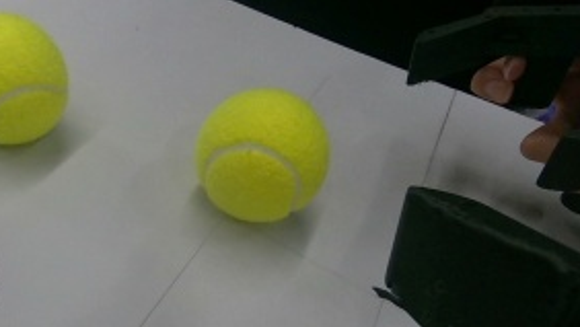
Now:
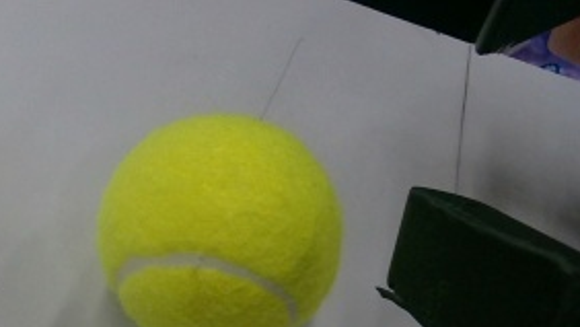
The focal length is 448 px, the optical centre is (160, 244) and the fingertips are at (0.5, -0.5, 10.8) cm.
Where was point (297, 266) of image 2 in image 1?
[301, 154]
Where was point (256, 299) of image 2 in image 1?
[279, 168]
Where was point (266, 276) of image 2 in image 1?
[284, 156]
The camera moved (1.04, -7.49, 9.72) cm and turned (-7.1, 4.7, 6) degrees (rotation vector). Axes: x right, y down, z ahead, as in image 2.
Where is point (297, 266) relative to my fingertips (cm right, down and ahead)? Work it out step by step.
Match in image 1: (301, 154)
Lens distortion: small
Corrected for the turn = (301, 154) rotated by (7.1, -4.7, -6) degrees = (253, 84)
Parallax in y = 84 - 266 = -182 px
Pixels from centre = 84 - 244 = -160 px
Depth = (focal length * move down - pixels from centre * move ahead) / parallax = (448 * (-7.49) - (-160) * 9.72) / (-182) = (-3355.52 - (-1555.2)) / (-182) = -1800.32 / (-182) = 9.9 cm
Right of the camera = (x - centre x) * depth / focal length = (297 - 160) * 9.9 / 448 = 3.0 cm
Down from the camera = (y - centre y) * depth / focal length = (266 - 244) * 9.9 / 448 = 0.5 cm
Offset = (right, down, depth) - fingertips = (3.0, 0.5, 9.9) - (0.5, -0.5, 10.8) = (2.5, 1.0, -0.9) cm
Would closing now pinch that exact spot? maybe
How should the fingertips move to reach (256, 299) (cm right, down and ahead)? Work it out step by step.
Match in image 1: (279, 168)
Lens distortion: small
Corrected for the turn = (279, 168) rotated by (7.1, -4.7, -6) degrees = (232, 101)
Parallax in y = 101 - 299 = -198 px
Pixels from centre = 101 - 244 = -143 px
Depth = (focal length * move down - pixels from centre * move ahead) / parallax = (448 * (-7.49) - (-143) * 9.72) / (-198) = (-3355.52 - (-1389.96)) / (-198) = -1965.56 / (-198) = 9.9 cm
Right of the camera = (x - centre x) * depth / focal length = (256 - 160) * 9.9 / 448 = 2.1 cm
Down from the camera = (y - centre y) * depth / focal length = (299 - 244) * 9.9 / 448 = 1.2 cm
Offset = (right, down, depth) - fingertips = (2.1, 1.2, 9.9) - (0.5, -0.5, 10.8) = (1.6, 1.7, -0.9) cm
Would closing now pinch that exact spot? maybe
